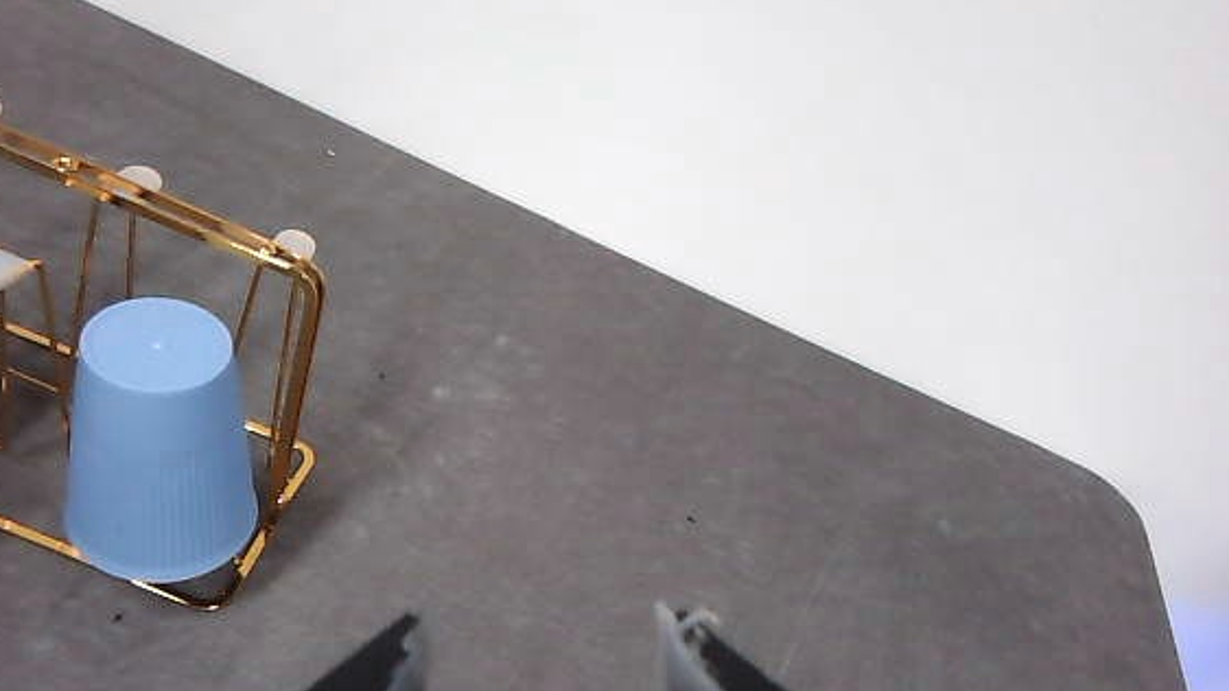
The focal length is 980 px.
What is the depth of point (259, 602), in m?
0.49
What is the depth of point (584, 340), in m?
0.75
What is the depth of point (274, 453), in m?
0.49
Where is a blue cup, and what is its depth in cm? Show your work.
Pixel: (162, 504)
Endpoints: (161, 298), (161, 580)
Size in the image = 580 - 298 = 282 px
Actual size ≈ 12.4 cm
Depth = focal length · actual size / size in the image = 980 · 12.4 / 282 = 43.1 cm
